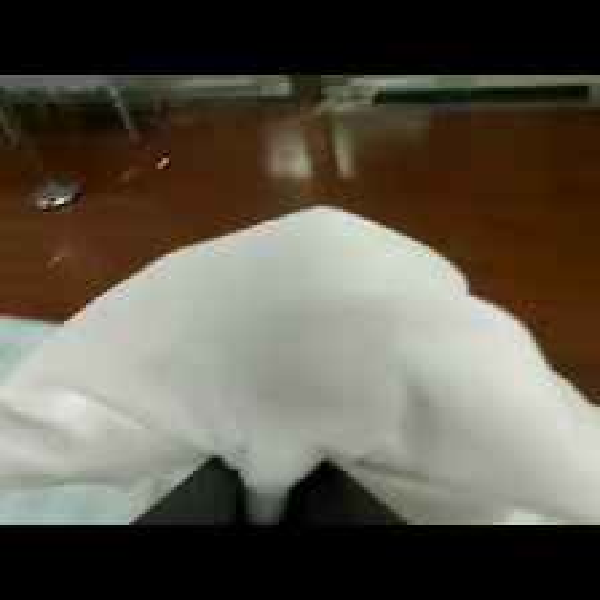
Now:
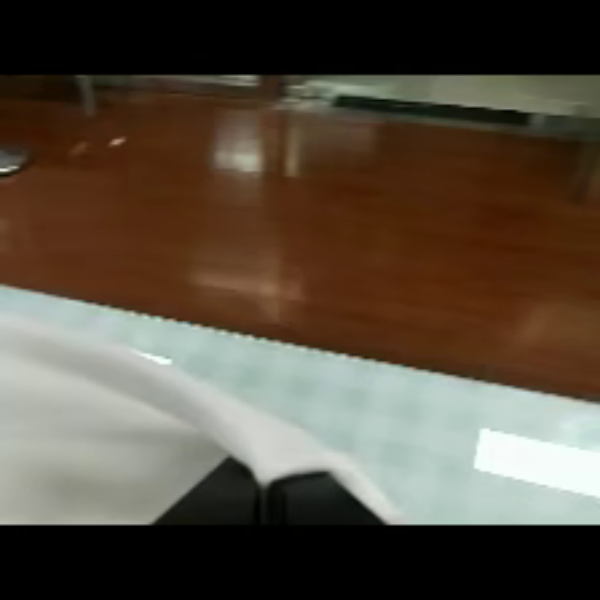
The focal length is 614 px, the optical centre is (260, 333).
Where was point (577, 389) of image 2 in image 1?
out of view
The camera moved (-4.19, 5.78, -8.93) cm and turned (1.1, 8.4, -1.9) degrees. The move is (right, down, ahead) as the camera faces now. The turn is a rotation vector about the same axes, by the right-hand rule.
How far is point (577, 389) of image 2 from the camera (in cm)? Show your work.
Match in image 1: out of view, so can't triangulate
Depth by eye ≈ 86.4 cm
